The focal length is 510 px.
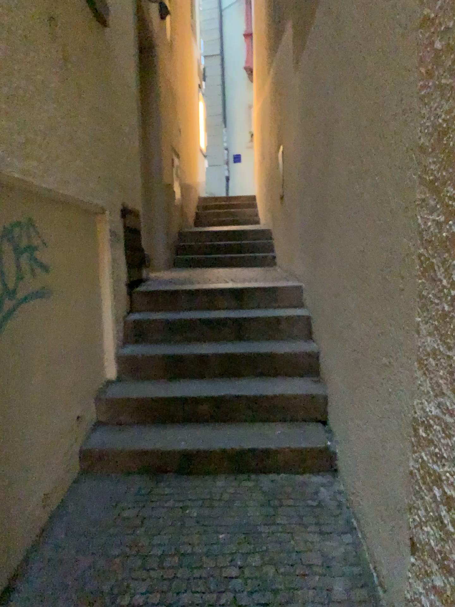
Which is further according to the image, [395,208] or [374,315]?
[374,315]

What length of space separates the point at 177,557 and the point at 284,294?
218cm

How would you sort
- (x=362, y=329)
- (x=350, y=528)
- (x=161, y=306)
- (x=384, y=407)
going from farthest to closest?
(x=161, y=306) > (x=350, y=528) > (x=362, y=329) > (x=384, y=407)

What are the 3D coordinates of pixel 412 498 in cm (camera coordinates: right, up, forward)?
(51, -55, 138)

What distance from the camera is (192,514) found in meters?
2.22

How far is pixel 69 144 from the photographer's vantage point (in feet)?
8.41

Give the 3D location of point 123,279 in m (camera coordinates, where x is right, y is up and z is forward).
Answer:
(-0.79, 0.13, 3.86)

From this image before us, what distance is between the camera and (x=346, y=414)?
7.42 feet

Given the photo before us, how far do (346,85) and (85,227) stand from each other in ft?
5.56

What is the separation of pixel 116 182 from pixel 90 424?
1.80 meters

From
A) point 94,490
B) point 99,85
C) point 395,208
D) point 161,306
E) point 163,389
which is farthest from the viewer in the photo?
point 161,306

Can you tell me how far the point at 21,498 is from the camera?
204cm

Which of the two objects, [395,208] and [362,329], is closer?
[395,208]

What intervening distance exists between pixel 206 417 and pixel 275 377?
0.52 m

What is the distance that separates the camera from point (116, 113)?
12.3 ft

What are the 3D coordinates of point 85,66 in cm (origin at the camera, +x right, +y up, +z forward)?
(-81, 132, 290)

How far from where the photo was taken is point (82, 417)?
289 cm

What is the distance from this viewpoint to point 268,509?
2.23 meters

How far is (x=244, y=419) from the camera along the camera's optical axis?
287cm

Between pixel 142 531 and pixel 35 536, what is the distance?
1.46 feet

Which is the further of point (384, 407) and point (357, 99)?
point (357, 99)

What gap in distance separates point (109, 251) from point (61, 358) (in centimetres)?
115

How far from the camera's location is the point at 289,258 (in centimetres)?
483
